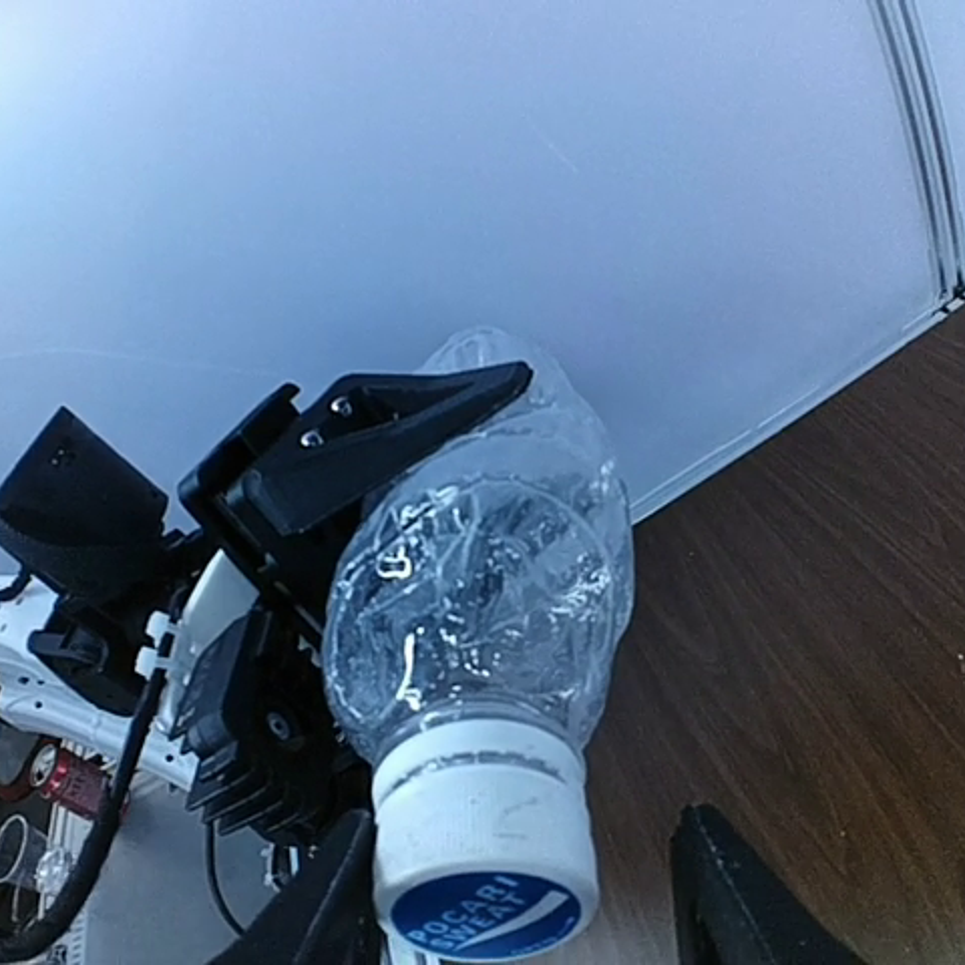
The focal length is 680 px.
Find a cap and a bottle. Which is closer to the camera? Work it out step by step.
Cap: at (483, 849), depth ~ 7.4 cm
Bottle: at (483, 582), depth ~ 11.8 cm
Comparison: 7.4 < 11.8
Answer: cap
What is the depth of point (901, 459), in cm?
50.2
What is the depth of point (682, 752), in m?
0.434
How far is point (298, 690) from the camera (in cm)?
15.9
